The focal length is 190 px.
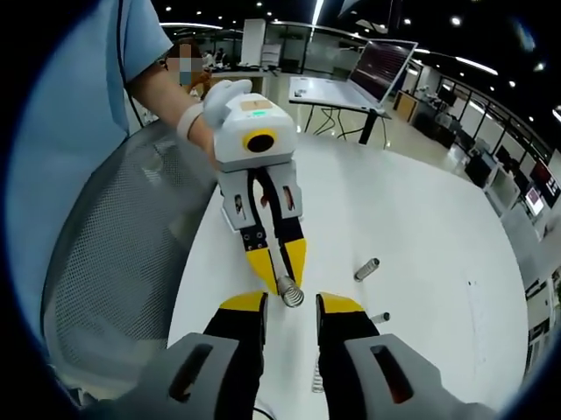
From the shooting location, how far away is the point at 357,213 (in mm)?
347

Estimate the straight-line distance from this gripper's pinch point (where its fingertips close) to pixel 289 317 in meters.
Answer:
0.12

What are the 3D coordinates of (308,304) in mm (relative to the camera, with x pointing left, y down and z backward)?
(-26, 124, -229)

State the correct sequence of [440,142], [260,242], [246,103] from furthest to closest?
[440,142], [260,242], [246,103]

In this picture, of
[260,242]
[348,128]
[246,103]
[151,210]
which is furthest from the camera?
[348,128]

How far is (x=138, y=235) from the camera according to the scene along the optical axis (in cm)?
20.1

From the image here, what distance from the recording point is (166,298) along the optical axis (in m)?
0.23

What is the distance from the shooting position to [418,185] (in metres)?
0.45

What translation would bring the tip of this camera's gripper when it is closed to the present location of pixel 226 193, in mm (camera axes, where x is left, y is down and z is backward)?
(64, -81, -46)

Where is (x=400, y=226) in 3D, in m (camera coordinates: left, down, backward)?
(-0.233, 0.026, -0.339)

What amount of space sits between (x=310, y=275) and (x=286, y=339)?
0.10 m

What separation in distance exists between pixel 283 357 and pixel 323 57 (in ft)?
20.90

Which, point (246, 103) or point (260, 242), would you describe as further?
point (260, 242)

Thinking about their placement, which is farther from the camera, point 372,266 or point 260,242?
point 372,266

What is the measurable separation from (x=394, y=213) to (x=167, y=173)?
17.93 inches

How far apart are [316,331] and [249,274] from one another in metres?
0.12

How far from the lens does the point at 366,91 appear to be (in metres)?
0.45

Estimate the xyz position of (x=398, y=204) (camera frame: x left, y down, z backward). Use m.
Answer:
(-0.258, -0.022, -0.383)

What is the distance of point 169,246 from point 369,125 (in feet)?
2.41

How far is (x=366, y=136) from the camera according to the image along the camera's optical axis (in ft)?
2.14

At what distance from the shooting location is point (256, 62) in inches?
180.44

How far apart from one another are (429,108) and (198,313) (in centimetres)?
519.9

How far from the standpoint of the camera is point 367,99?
439 mm

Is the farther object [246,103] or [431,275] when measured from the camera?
[431,275]

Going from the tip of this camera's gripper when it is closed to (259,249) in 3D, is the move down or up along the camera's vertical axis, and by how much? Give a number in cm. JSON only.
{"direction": "up", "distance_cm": 2.9}

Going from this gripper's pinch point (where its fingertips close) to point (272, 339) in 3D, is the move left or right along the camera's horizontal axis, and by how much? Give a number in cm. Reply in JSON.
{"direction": "left", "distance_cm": 2.5}

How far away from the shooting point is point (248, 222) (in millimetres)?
168
